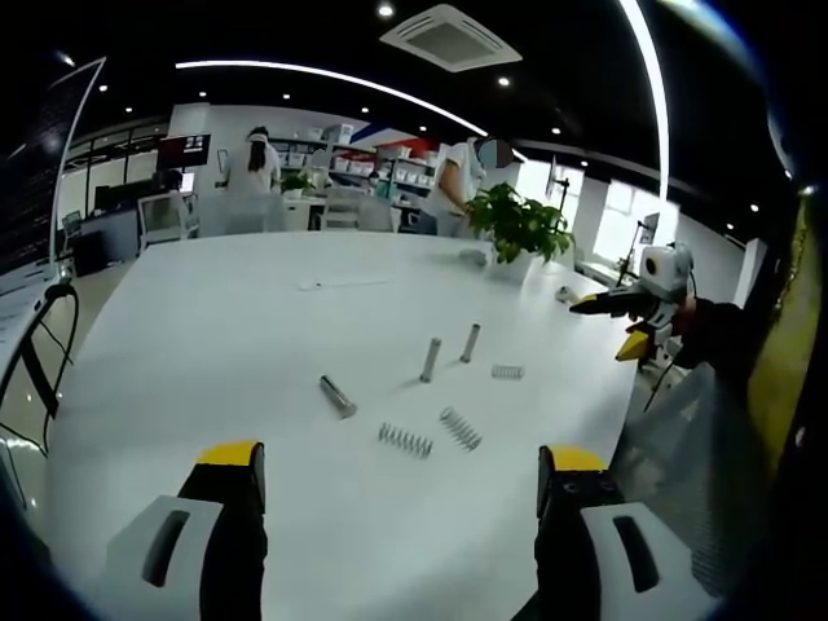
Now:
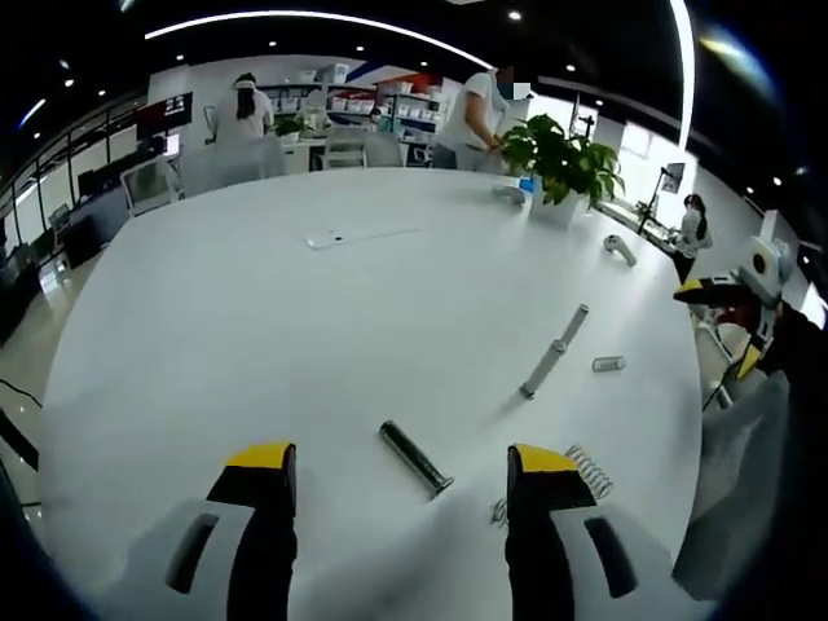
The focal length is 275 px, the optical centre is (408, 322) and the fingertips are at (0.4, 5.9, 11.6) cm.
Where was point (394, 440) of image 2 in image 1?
[328, 383]
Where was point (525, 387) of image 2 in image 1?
[423, 375]
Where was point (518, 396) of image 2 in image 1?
[417, 380]
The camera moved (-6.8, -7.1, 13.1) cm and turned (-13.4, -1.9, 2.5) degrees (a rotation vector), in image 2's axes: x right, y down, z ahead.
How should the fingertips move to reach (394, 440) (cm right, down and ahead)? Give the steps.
Same point in image 1: (328, 383)
Lens distortion: small
Corrected for the turn = (328, 383) rotated by (13.4, 1.9, -2.5) degrees = (341, 321)
Shift in y = 321 - 440 = -119 px
Pixels from centre = 321 - 322 = -1 px
Depth = (focal length × move down - pixels from centre × move ahead) / shift = (275 × (-7.1) - (-1) × 13.1) / (-119) = (-1952.5 - (-13.1)) / (-119) = -1939.4 / (-119) = 16.3 cm
Right of the camera ≈ -0.8 cm
Down from the camera ≈ 7.5 cm
From the fingertips = (right, down, depth) - fingertips = (-0.8, 7.5, 16.3) - (0.4, 5.9, 11.6) = (-1.2, 1.6, 4.7) cm
Between the fingers? no
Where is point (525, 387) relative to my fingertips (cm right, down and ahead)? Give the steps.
Same point in image 1: (423, 375)
Lens distortion: too large to triangulate
Depth ≈ 21.3 cm
Right of the camera ≈ 10.0 cm
Down from the camera ≈ 5.5 cm
From the fingertips = (right, down, depth) - fingertips = (10.0, 5.5, 21.3) - (0.4, 5.9, 11.6) = (9.6, -0.4, 9.7) cm
Between the fingers? no
